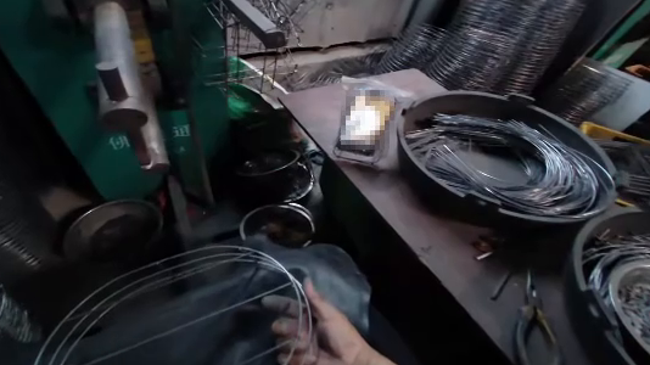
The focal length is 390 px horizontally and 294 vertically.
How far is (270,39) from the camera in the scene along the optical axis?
0.469m

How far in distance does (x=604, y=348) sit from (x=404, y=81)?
2.389ft

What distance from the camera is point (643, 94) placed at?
1433 millimetres

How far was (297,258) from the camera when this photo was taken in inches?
23.67

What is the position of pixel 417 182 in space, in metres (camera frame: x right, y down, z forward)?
(0.173, -0.006, 0.748)

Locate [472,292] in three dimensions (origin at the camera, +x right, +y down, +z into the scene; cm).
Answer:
(21.5, 20.0, 64.9)

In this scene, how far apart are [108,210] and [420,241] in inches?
34.64

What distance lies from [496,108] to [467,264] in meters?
0.434

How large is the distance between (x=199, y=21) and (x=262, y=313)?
0.589 m

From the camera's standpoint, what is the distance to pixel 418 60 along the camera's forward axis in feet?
4.190

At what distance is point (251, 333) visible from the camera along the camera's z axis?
0.531 metres

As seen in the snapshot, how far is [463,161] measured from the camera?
751mm

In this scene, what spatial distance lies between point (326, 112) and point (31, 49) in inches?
21.29

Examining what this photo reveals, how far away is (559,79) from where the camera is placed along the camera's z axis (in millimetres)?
1526

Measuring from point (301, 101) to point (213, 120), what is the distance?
236mm

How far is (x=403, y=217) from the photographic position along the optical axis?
2.317ft

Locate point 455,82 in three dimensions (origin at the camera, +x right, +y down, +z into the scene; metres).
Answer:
(0.441, -0.440, 1.226)

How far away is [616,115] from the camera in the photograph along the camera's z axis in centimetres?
156.4
